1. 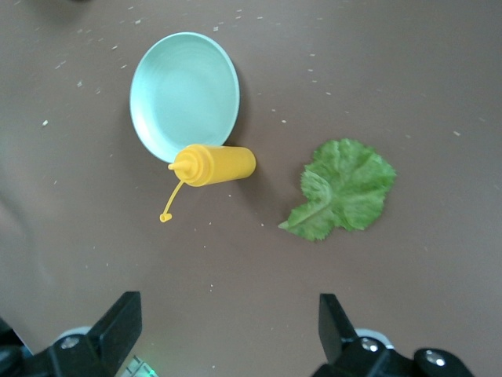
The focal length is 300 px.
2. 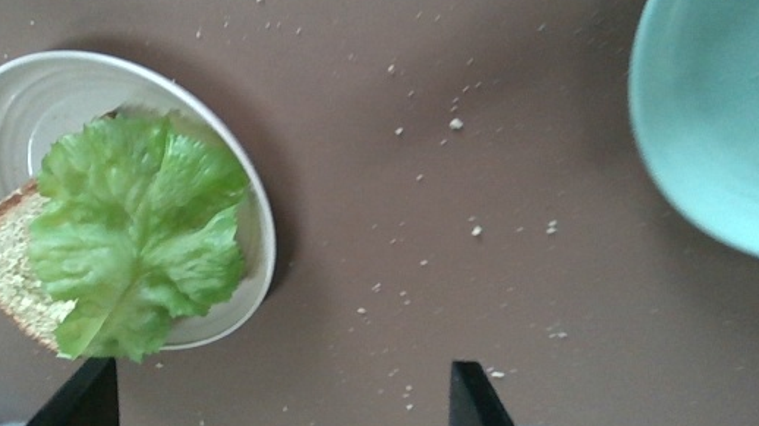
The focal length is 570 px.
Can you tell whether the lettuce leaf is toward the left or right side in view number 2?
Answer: left
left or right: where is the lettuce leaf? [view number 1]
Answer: right
